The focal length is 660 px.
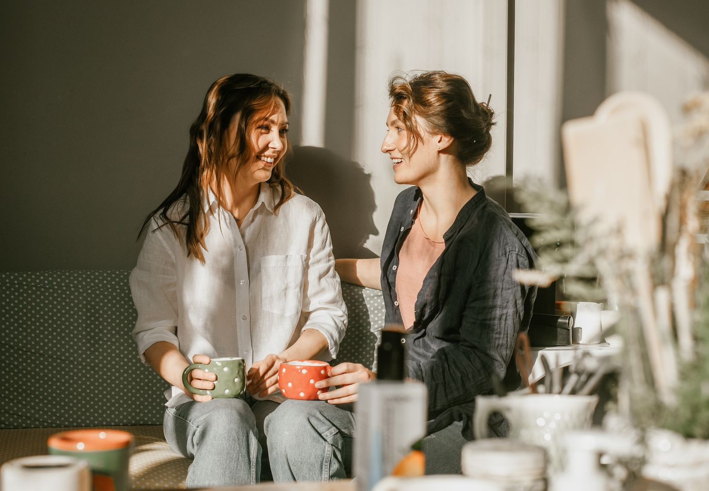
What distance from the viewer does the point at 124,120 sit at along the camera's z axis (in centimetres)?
205

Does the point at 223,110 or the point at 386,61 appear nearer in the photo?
the point at 223,110

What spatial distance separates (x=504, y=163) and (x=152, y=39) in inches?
46.5

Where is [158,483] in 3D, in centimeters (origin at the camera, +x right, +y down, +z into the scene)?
(-43, 52, 145)

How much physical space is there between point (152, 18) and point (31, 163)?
57 centimetres

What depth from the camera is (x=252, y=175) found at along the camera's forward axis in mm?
1748

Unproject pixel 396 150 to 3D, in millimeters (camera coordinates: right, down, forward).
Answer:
(113, -254, 1780)

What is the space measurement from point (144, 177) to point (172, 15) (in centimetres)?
51

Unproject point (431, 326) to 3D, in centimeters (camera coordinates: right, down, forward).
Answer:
(19, 20, 161)

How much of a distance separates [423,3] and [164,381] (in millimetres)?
1440

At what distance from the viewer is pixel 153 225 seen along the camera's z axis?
1726 mm

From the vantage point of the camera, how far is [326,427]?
140 centimetres

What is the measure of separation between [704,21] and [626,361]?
2.24 m

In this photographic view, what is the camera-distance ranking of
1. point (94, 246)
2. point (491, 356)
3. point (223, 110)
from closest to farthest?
point (491, 356), point (223, 110), point (94, 246)

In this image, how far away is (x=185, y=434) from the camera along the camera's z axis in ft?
4.81

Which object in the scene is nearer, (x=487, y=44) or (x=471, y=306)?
(x=471, y=306)

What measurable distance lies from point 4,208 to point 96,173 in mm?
291

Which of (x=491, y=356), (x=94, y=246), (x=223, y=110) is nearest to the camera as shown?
(x=491, y=356)

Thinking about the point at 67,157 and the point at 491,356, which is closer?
the point at 491,356

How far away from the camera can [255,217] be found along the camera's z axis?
1789mm

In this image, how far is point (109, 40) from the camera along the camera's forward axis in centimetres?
204

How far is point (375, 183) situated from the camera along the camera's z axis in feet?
7.15

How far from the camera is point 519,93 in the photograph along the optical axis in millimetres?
2221
